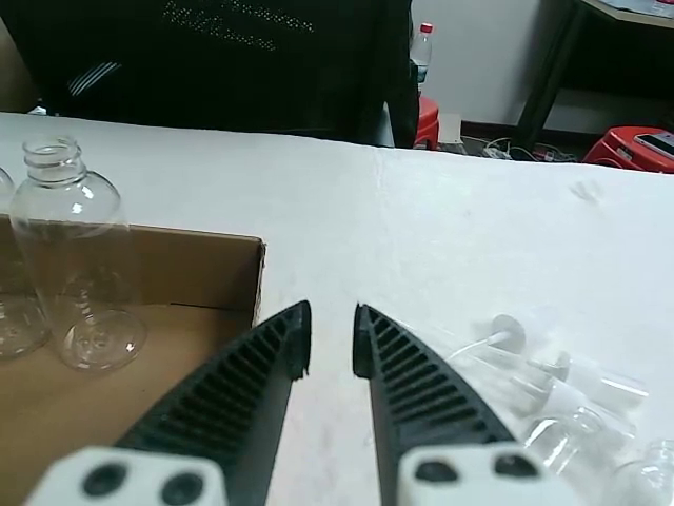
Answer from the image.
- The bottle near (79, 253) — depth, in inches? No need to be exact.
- 9 in
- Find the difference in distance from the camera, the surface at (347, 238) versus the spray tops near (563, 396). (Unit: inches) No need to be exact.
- 4 in
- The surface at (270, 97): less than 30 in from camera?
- yes
